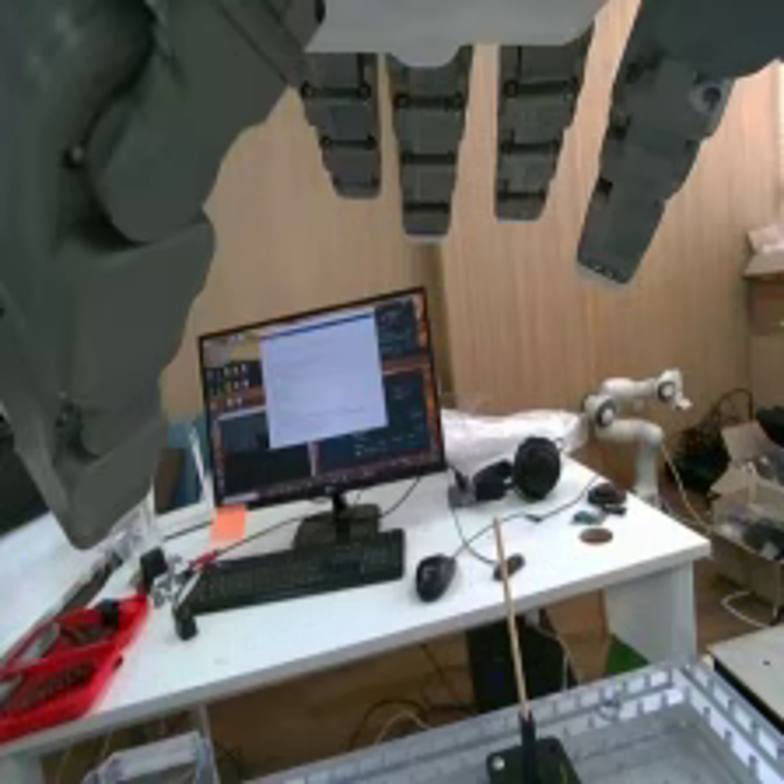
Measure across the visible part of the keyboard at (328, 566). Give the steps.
Real size: about 43.6 cm
Edge pixels: (191, 592), (404, 553)
Apparent size = sqrt((404 - 191)^2 + (592 - 553)^2) = 217 px
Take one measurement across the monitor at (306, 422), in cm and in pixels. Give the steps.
Real size: about 53.4 cm
Edge pixels: (211, 435), (440, 406)
Apparent size = sqrt((440 - 211)^2 + (435 - 406)^2) = 231 px
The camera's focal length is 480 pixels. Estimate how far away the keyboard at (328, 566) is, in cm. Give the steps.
Distance from the camera = focal length * real size / apparent size = 480 * 43.6 / 217 = 96.4 cm
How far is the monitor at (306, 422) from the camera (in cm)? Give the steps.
Distance from the camera = focal length * real size / apparent size = 480 * 53.4 / 231 = 111.0 cm
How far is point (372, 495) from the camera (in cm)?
127.6
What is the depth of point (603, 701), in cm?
46.5
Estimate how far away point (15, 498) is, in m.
1.053
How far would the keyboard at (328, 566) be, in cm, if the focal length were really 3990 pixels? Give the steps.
Distance from the camera = focal length * real size / apparent size = 3990 * 43.6 / 217 = 801.7 cm
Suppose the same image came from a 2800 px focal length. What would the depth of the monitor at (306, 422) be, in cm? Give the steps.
Distance from the camera = focal length * real size / apparent size = 2800 * 53.4 / 231 = 647.3 cm
